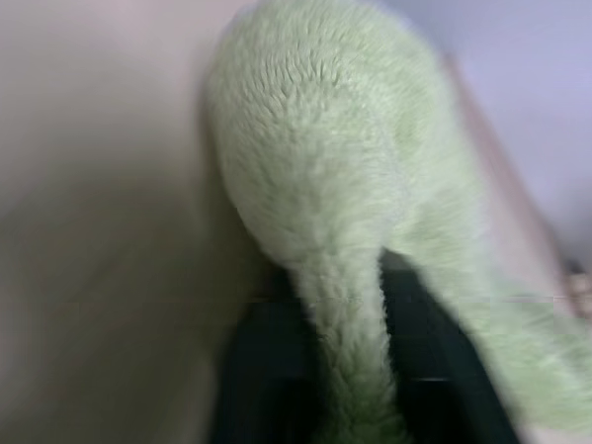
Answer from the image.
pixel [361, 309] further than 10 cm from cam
no

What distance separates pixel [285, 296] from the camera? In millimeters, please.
~63 mm

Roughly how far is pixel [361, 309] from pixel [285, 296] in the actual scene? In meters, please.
~0.012 m

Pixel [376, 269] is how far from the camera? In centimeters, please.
~6.4 cm

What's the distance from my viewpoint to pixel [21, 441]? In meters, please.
~0.066 m

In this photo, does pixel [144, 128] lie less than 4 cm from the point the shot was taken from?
no

